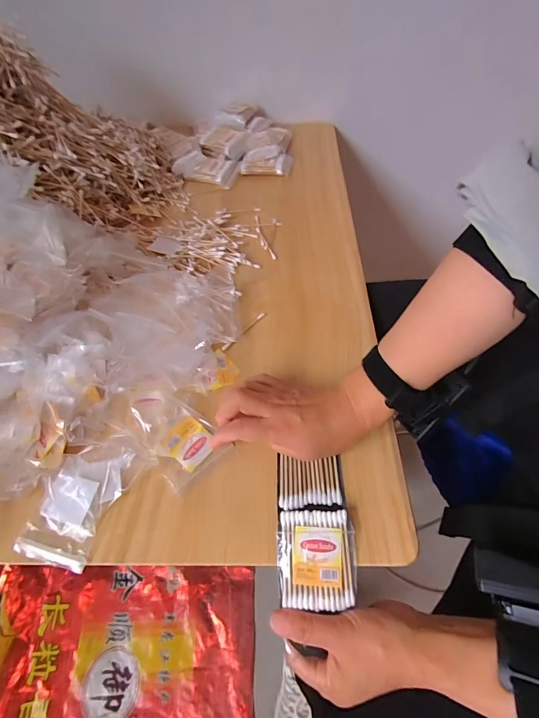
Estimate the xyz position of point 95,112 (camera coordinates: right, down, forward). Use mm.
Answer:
(-323, -460, 646)

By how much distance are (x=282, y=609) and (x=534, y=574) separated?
0.19 m

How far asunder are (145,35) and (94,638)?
1.02m

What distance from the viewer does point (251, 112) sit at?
662 millimetres

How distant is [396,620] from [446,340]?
212mm

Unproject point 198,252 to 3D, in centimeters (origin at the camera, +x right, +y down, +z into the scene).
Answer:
(-9.9, -15.0, 48.1)

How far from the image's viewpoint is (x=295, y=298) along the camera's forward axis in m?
0.45

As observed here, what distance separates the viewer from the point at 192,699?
596 mm

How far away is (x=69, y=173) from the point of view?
48.7 cm

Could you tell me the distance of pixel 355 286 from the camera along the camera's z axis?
46.3 cm

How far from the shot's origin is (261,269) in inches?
18.73

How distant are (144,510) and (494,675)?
27.8cm

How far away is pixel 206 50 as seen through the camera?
19.47 inches

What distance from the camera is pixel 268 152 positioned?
0.60 metres

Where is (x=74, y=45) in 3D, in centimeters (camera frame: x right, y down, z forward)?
(-28.3, -45.6, 50.7)

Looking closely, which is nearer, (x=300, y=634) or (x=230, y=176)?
(x=300, y=634)

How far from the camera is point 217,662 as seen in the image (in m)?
0.64

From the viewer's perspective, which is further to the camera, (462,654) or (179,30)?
(179,30)

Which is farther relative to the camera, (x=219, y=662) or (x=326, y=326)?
(x=219, y=662)

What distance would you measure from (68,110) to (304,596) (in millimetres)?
678

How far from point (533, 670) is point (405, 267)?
2.675 ft

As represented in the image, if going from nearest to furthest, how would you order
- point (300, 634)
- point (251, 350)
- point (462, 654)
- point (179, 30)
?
point (462, 654) → point (300, 634) → point (251, 350) → point (179, 30)

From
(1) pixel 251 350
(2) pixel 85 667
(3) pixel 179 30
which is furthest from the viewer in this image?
(2) pixel 85 667
